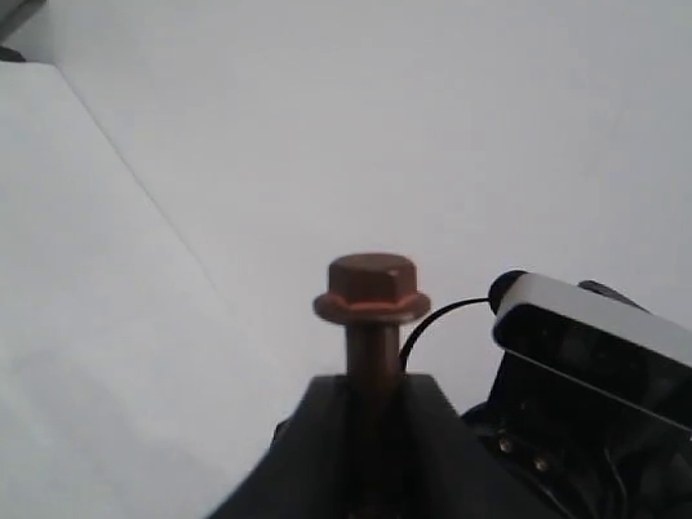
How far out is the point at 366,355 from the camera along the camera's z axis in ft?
0.34

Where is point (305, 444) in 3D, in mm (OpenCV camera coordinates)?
(-6, 26, 90)

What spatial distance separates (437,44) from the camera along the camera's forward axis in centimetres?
67.6

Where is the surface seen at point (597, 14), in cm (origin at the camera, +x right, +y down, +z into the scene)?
(26.1, -25.4, 65.6)

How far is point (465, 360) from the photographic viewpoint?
718 millimetres

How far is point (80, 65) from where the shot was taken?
0.73 meters

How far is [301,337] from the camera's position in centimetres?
73.7

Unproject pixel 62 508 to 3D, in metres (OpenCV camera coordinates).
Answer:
(-0.153, 0.134, 0.354)

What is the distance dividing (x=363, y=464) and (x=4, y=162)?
0.52 m

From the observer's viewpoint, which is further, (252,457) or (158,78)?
(158,78)

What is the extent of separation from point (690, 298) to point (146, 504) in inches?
22.64

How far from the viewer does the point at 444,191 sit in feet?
2.28

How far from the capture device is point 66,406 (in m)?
0.41

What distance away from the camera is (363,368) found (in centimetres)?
10.5

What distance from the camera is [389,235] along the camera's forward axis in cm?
70.9

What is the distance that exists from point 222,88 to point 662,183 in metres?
0.49

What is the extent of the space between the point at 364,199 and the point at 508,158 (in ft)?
0.53

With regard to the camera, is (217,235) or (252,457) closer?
(252,457)

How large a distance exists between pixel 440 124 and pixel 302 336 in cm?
28.5

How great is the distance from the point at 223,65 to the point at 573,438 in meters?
0.59

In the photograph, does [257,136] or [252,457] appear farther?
[257,136]
